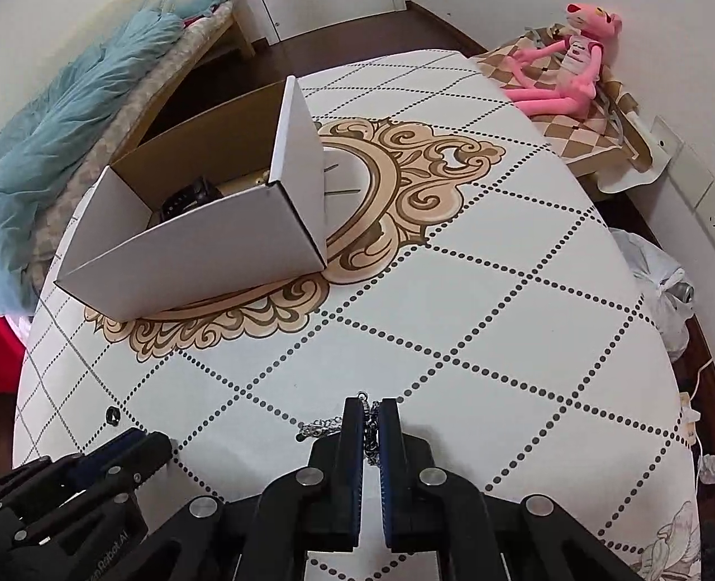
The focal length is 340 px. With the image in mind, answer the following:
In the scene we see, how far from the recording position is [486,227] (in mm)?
189

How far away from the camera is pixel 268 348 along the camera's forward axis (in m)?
0.18

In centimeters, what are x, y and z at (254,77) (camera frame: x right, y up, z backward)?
(-56.2, 116.7, -155.5)

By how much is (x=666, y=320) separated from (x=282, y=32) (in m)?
2.50

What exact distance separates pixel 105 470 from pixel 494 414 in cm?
18.9

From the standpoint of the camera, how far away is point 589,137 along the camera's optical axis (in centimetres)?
50.1

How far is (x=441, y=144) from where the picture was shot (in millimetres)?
234

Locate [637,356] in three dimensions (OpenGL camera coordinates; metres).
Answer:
(0.141, -0.030, -0.129)

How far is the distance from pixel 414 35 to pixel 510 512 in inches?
78.02

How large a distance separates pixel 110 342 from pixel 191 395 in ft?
0.36

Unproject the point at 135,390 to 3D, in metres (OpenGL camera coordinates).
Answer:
(-0.152, -0.064, -0.192)

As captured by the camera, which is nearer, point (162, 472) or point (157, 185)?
point (162, 472)

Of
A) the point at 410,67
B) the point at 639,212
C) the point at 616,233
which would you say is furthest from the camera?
the point at 639,212

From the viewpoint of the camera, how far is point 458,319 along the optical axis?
0.17m

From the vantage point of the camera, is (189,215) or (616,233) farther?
(616,233)

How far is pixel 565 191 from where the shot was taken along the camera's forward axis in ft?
0.62

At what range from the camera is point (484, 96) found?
259 mm

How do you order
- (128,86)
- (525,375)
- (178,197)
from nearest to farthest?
1. (525,375)
2. (178,197)
3. (128,86)

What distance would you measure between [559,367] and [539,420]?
1.10 inches

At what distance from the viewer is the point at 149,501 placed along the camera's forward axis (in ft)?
0.49

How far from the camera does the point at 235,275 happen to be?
0.19 m

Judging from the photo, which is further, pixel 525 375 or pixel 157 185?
pixel 157 185

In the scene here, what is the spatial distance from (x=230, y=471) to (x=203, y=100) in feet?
6.61
